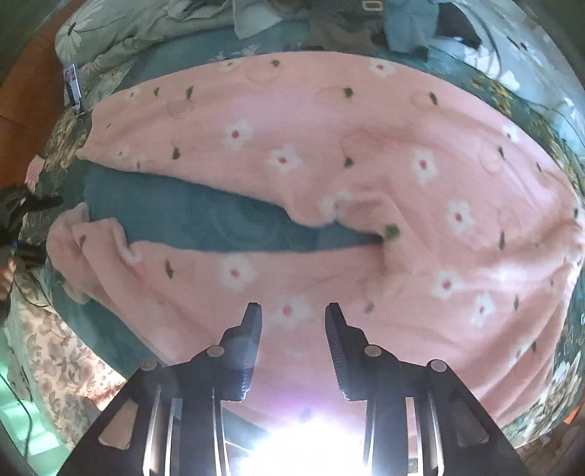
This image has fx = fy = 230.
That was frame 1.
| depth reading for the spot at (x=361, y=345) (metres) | 0.08 |
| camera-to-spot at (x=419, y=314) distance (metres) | 0.17 |
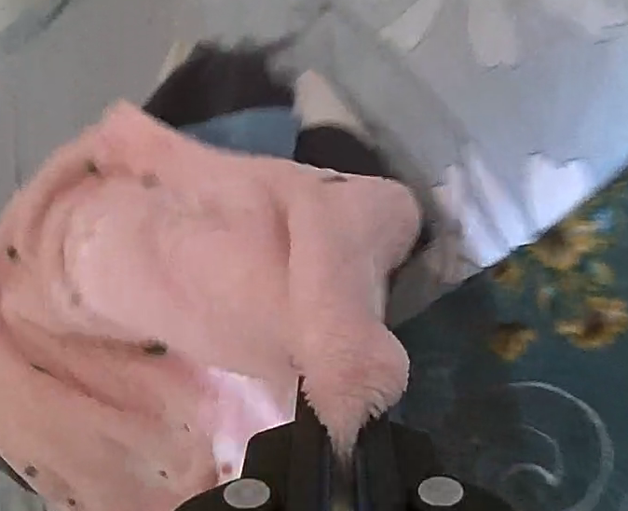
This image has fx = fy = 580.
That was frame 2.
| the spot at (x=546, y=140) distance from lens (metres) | 0.29 |
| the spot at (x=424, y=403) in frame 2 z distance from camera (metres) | 0.34 |
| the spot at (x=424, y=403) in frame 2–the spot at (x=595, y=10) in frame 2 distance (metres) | 0.25 |
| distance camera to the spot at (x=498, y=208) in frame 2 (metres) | 0.31 |
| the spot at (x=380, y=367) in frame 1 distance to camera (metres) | 0.07 |
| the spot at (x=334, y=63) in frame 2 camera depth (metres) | 0.39 |
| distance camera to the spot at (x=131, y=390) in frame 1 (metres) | 0.05 |
